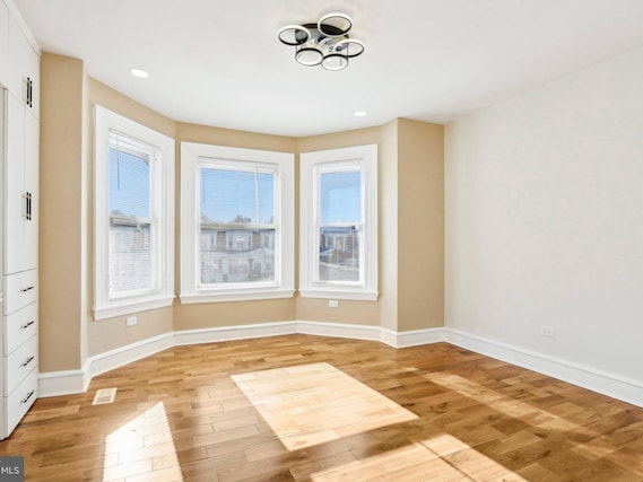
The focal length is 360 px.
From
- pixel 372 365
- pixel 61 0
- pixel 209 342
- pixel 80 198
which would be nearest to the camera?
pixel 61 0

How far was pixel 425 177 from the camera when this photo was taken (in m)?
4.53

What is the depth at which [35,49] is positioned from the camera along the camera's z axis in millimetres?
2661

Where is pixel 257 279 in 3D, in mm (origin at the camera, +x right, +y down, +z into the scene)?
(-871, 516, 4832)

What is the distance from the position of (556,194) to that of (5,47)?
4349mm

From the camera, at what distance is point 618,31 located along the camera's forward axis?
2634 millimetres

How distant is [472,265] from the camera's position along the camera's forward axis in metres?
4.29

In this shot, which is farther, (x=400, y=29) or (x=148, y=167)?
(x=148, y=167)

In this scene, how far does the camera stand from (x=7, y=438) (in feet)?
7.10

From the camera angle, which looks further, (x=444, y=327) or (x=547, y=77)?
(x=444, y=327)

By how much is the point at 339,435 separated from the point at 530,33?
3.06 metres

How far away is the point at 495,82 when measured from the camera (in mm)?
3439

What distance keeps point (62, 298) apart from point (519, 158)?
14.4 feet

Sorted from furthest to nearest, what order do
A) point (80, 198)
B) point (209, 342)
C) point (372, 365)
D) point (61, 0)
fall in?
point (209, 342) → point (372, 365) → point (80, 198) → point (61, 0)

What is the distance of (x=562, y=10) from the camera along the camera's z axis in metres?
2.39

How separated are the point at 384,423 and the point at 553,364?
195 cm

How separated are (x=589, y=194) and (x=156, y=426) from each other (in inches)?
150

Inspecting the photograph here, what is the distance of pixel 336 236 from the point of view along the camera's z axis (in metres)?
4.86

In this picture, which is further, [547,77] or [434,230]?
[434,230]

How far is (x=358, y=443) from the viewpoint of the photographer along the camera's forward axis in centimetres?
225

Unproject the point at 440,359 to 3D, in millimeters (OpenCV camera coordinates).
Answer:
(1253, 1261, 3909)

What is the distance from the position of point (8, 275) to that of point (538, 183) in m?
4.35

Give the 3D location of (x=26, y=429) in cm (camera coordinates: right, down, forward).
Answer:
(-192, 123, 229)
